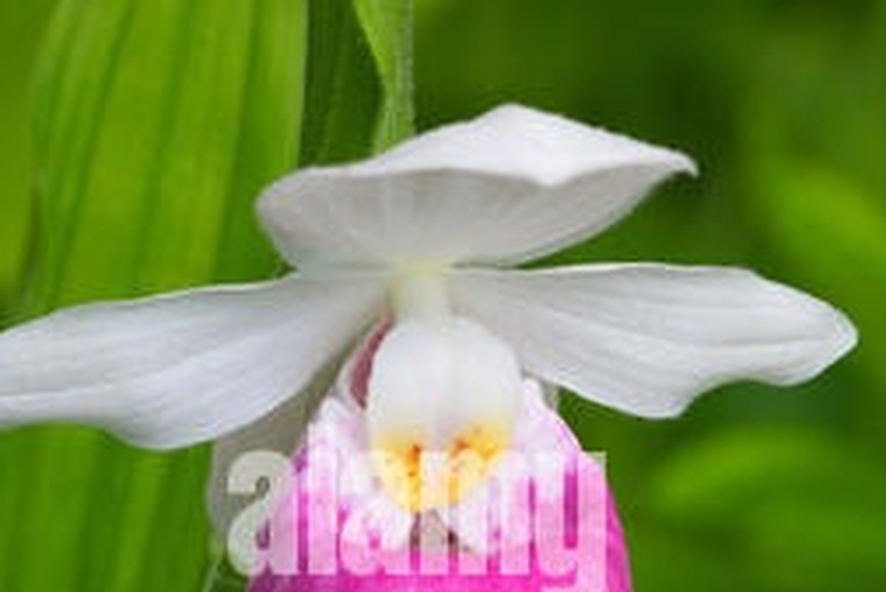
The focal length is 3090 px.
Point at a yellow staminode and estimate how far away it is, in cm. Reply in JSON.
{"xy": [439, 467], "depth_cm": 27.6}
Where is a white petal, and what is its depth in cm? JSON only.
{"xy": [155, 362], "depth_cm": 27.0}
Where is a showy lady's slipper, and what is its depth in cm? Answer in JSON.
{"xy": [421, 450], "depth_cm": 27.6}
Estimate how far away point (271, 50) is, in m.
0.286
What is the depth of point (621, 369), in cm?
28.5
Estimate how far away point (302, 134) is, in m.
0.288
